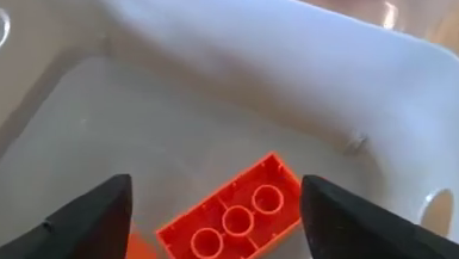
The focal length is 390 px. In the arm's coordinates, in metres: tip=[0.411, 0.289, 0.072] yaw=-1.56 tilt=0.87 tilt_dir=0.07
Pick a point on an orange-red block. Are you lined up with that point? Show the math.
Orange-red block: pixel (234, 226)
Going straight down, the gripper lands at: (222, 243)
Offset right in the image ≈ 0.005 m
Offset up in the image ≈ 0.008 m
Image right, in the arm's axes = (cos(yaw), sin(yaw)) = (cos(-1.56), sin(-1.56)) = (0.011, -1.000)
Image up, in the arm's axes = (-sin(yaw), cos(yaw)) = (1.000, 0.011)
Move = offset right × image right + offset up × image up = 0.005 × (0.011, -1.000) + 0.008 × (1.000, 0.011) = (0.008, -0.005) m
New position = tip + move = (0.411, 0.289) + (0.008, -0.005) = (0.419, 0.284) m
Length of the move = √(0.008² + (-0.005)²) = 0.009 m
Lined up (within 0.02 m)? 0.009 < 0.02, so yes
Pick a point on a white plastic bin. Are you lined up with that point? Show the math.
White plastic bin: pixel (162, 72)
Going straight down, the gripper lands at: (222, 243)
Offset right in the image ≈ -0.029 m
Offset up in the image ≈ 0.098 m
Image right, in the arm's axes = (cos(yaw), sin(yaw)) = (cos(-1.56), sin(-1.56)) = (0.011, -1.000)
Image up, in the arm's axes = (-sin(yaw), cos(yaw)) = (1.000, 0.011)
Move = offset right × image right + offset up × image up = -0.029 × (0.011, -1.000) + 0.098 × (1.000, 0.011) = (0.098, 0.030) m
New position = tip + move = (0.411, 0.289) + (0.098, 0.030) = (0.509, 0.319) m
Length of the move = √(0.098² + 0.030²) = 0.102 m
Lined up (within 0.02 m)? 0.102 ≥ 0.02, so no
